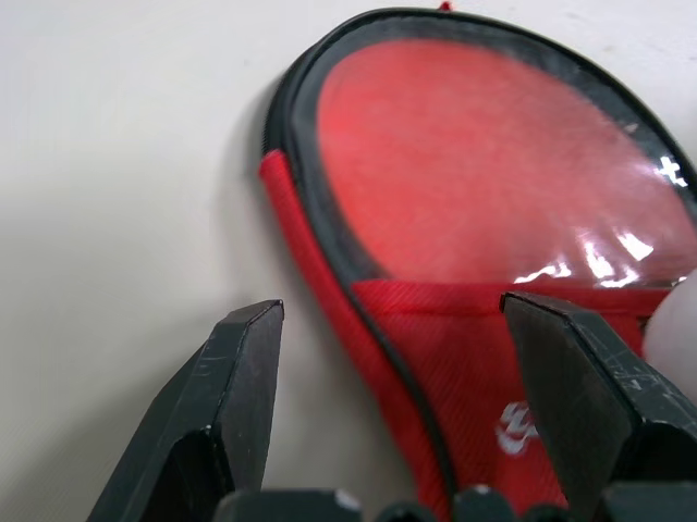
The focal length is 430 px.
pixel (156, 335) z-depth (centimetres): 11
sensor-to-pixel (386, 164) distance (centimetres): 15
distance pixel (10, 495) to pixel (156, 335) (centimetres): 4
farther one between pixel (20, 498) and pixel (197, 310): pixel (197, 310)
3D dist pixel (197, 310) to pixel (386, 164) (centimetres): 8
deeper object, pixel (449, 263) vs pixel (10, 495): pixel (449, 263)
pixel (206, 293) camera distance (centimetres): 12
